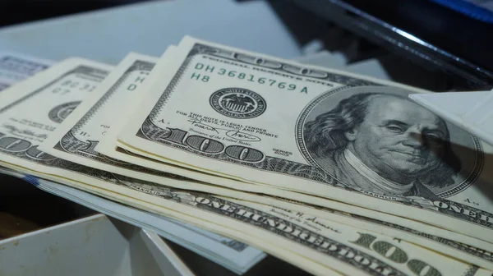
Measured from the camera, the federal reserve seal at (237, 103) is 8 in away.
